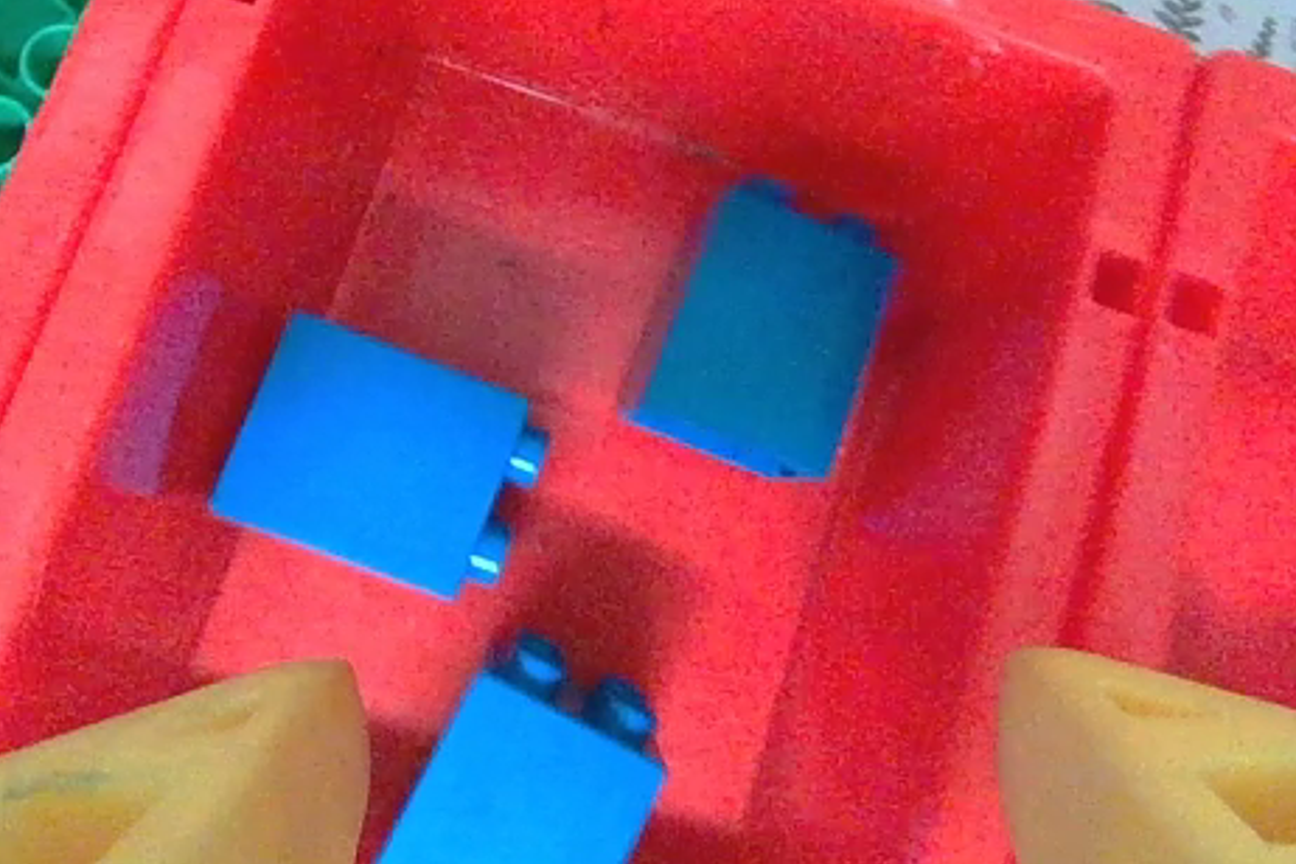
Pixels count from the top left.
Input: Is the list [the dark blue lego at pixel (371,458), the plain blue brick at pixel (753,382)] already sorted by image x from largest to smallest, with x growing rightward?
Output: No.
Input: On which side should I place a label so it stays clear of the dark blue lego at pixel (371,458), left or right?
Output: Right.
